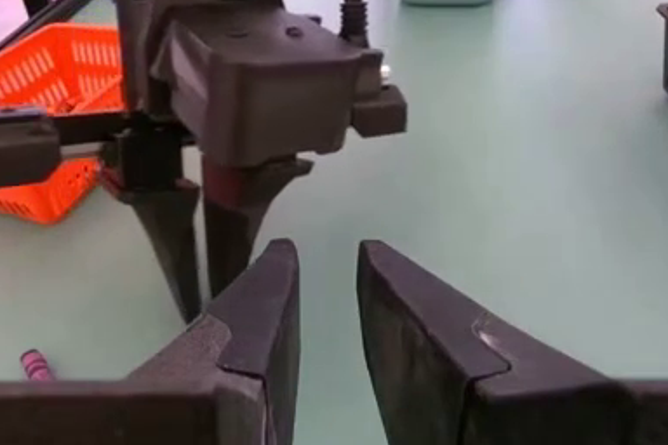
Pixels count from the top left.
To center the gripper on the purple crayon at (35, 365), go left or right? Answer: Left
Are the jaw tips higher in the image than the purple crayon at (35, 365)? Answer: Yes
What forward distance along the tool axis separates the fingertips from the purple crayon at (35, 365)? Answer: 11.2 centimetres
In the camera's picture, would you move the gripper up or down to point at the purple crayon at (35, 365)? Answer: Down
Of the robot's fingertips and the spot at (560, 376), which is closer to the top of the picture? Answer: The robot's fingertips
